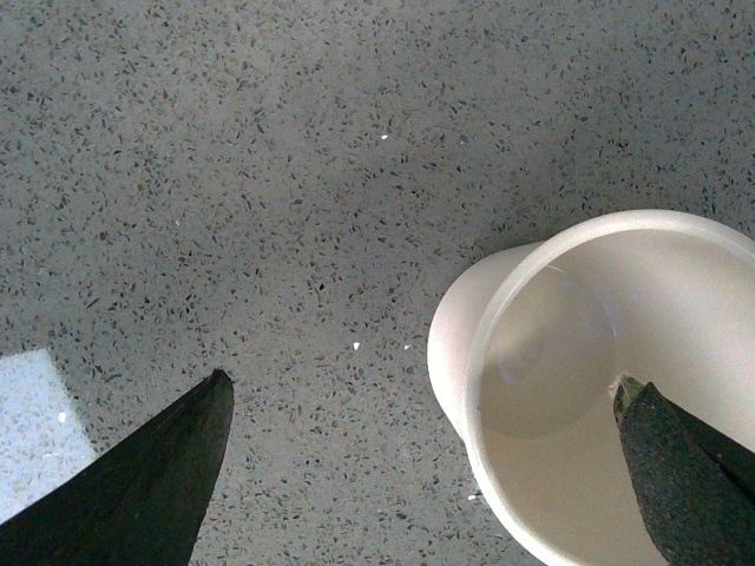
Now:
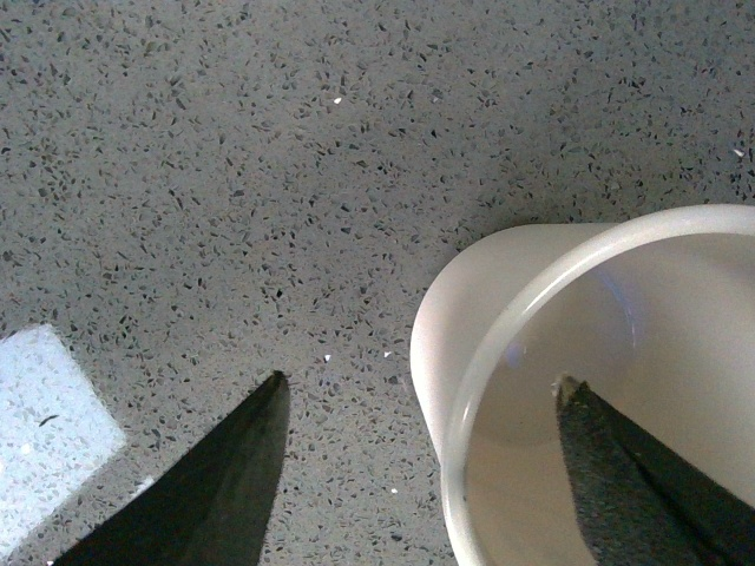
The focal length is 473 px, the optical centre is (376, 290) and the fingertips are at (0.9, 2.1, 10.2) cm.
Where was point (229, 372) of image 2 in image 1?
[272, 350]
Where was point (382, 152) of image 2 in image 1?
[416, 180]
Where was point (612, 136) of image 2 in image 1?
[602, 183]
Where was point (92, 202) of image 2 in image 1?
[179, 198]
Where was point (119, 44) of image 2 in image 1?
[219, 80]
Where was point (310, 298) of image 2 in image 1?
[347, 293]
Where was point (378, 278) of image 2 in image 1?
[404, 282]
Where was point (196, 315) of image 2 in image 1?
[250, 299]
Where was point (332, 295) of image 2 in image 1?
[365, 292]
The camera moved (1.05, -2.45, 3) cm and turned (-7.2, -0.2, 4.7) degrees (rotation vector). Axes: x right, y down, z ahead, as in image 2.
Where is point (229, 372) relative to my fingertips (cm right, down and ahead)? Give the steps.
In image 1: (272, 350)
Lens distortion: small
Corrected for the turn = (272, 350) rotated by (7.2, 0.2, -4.7) degrees = (277, 298)
Shift in y = 298 - 372 = -74 px
Pixels from centre = 298 - 290 = 8 px
Depth = (focal length · move down - pixels from centre · move ahead) / shift = (473 · (-2.45) - 8 · 3) / (-74) = (-1158.85 - 24) / (-74) = -1182.85 / (-74) = 16.0 cm
Right of the camera = (x - centre x) · depth / focal length = (229 - 376) · 16.0 / 473 = -5.0 cm
Down from the camera = (y - centre y) · depth / focal length = (372 - 290) · 16.0 / 473 = 2.8 cm
From the fingertips = (right, down, depth) - fingertips = (-5.0, 2.8, 16.0) - (0.9, 2.1, 10.2) = (-5.9, 0.7, 5.8) cm
Between the fingers? no
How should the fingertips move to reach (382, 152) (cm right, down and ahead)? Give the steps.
In image 1: (416, 180)
Lens distortion: small
Corrected for the turn = (416, 180) rotated by (7.2, 0.2, -4.7) degrees = (407, 112)
Shift in y = 112 - 152 = -40 px
Pixels from centre = 112 - 290 = -178 px
Depth = (focal length · move down - pixels from centre · move ahead) / shift = (473 · (-2.45) - (-178) · 3) / (-40) = (-1158.85 - (-534)) / (-40) = -624.85 / (-40) = 15.6 cm
Right of the camera = (x - centre x) · depth / focal length = (382 - 376) · 15.6 / 473 = 0.2 cm
Down from the camera = (y - centre y) · depth / focal length = (152 - 290) · 15.6 / 473 = -4.6 cm
From the fingertips = (right, down, depth) - fingertips = (0.2, -4.6, 15.6) - (0.9, 2.1, 10.2) = (-0.7, -6.7, 5.4) cm
Between the fingers? no
